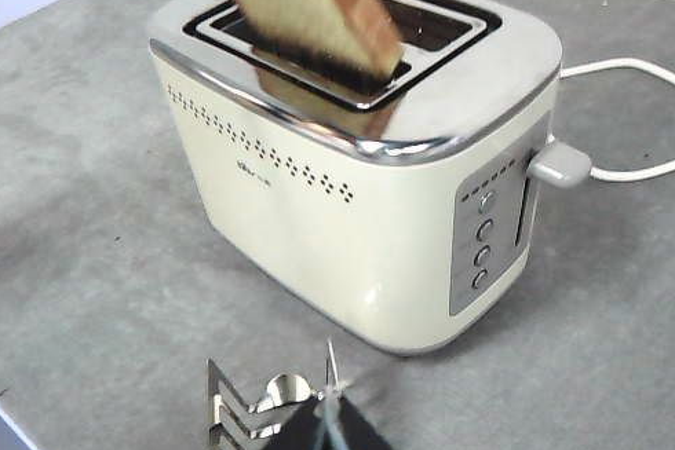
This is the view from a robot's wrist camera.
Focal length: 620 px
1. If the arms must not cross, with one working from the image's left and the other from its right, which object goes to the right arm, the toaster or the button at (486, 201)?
the button
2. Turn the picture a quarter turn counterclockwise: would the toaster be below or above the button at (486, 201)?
below
